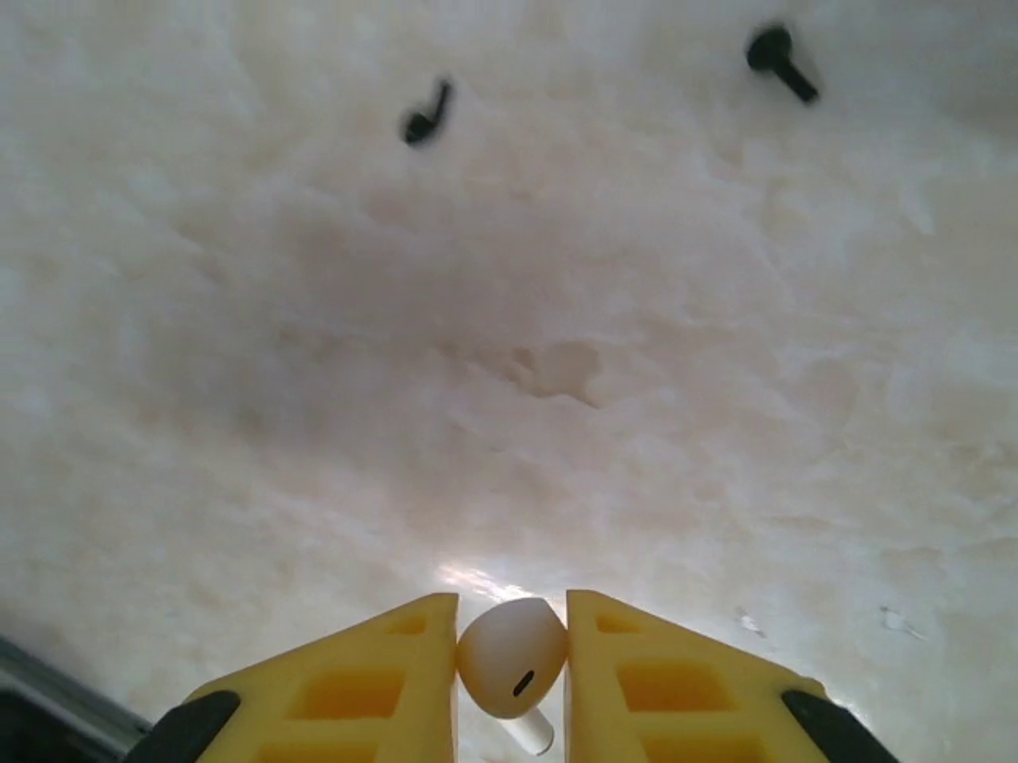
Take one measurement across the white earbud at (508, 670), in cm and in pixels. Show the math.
Physical span ≈ 2.0 cm
Endpoints: (500, 723), (520, 599)
Span in the image = √((520 − 500)² + (723 − 599)²) = 126 px
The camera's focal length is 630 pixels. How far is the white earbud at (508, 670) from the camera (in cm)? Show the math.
Distance = focal length × physical span ÷ span in the image = 630 × 2.0 ÷ 126 = 10.0 cm
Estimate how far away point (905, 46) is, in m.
0.22
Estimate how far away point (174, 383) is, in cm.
36.1
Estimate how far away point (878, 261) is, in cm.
22.4
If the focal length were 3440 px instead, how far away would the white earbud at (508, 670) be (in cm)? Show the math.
Distance = focal length × physical span ÷ span in the image = 3440 × 2.0 ÷ 126 = 54.6 cm
